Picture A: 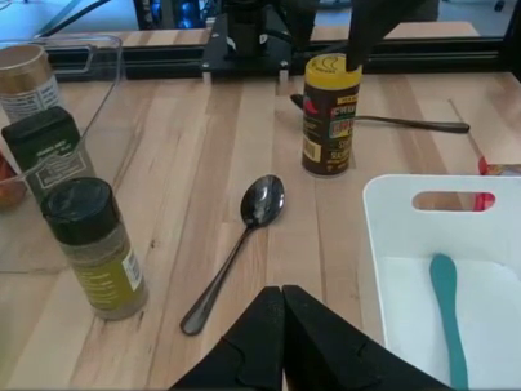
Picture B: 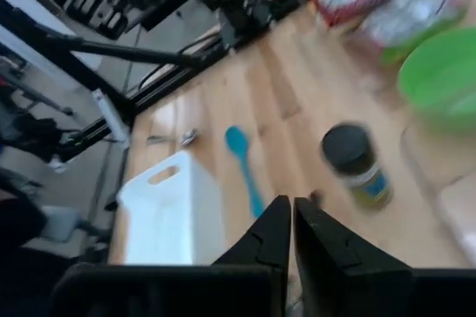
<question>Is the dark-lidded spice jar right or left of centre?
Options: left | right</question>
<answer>right</answer>
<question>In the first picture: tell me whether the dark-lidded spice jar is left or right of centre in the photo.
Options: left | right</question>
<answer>left</answer>
